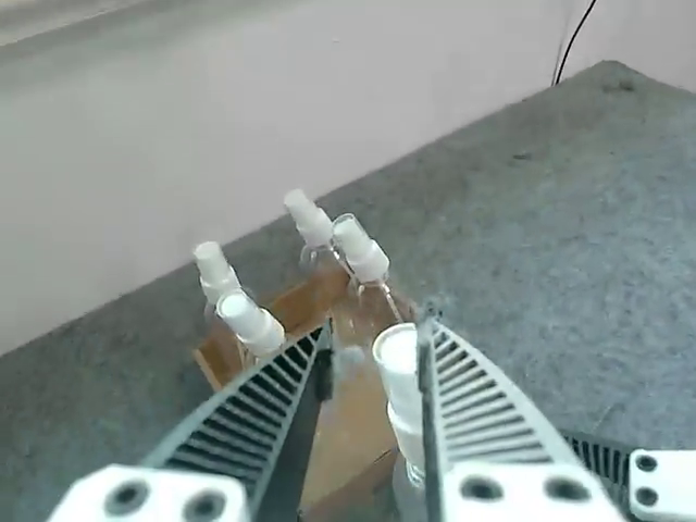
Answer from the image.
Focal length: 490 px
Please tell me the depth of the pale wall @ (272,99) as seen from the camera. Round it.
About 46 cm.
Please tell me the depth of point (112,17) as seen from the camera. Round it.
About 36 cm.
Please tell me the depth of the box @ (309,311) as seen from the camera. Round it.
About 42 cm.
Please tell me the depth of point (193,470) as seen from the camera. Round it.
About 8 cm.
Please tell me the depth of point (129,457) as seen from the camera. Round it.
About 36 cm.
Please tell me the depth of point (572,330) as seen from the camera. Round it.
About 38 cm.
